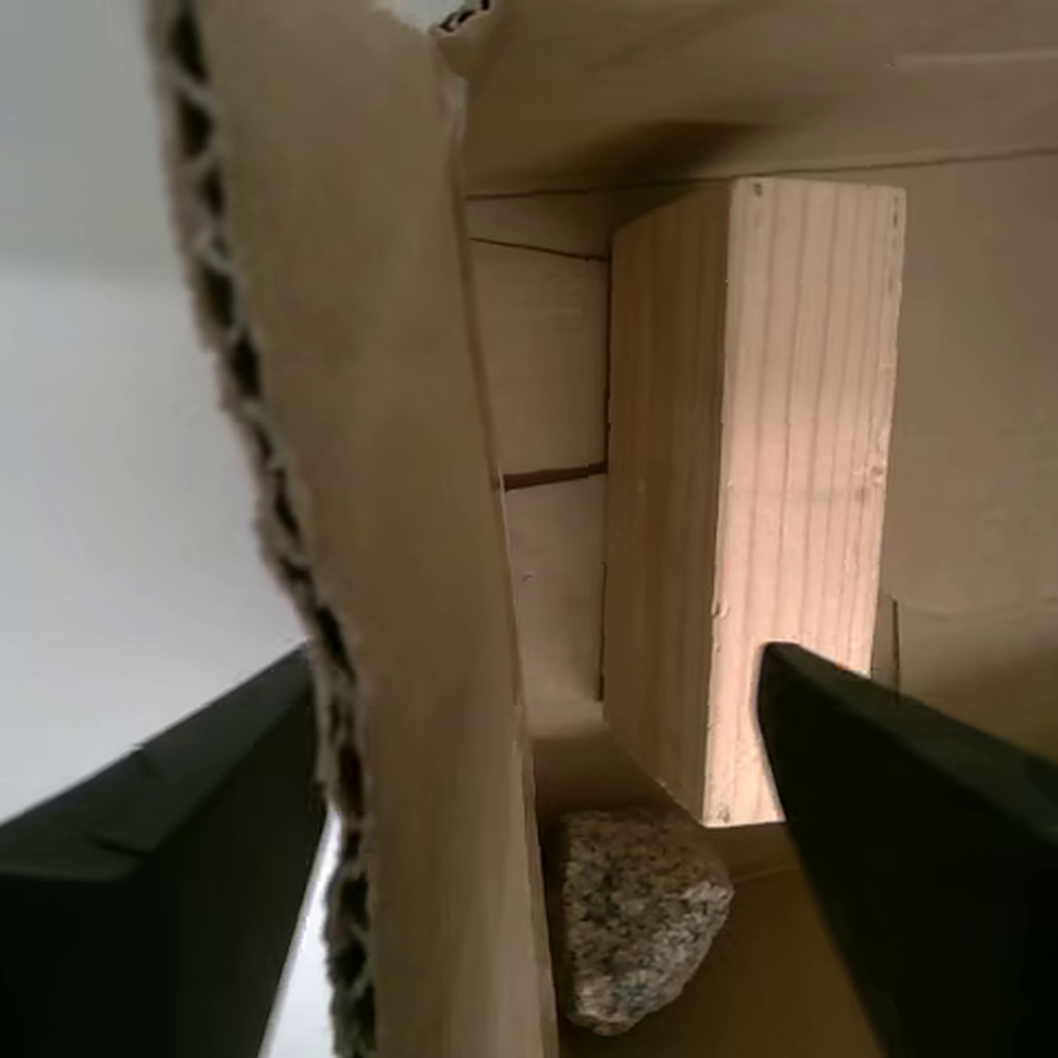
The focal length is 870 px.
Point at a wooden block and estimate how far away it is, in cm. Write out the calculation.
Pixel: (752, 351)
Edge pixels: (729, 824), (761, 179)
Apparent span = √((761 - 729)² + (824 - 179)²) = 646 px
Actual span ≈ 12.3 cm
Distance from the camera = focal length · actual span / apparent span = 870 · 12.3 / 646 = 16.6 cm
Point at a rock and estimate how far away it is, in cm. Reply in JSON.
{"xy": [640, 893], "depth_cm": 19.9}
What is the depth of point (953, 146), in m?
0.22
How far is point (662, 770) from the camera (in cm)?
19.2
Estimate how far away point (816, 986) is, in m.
0.21
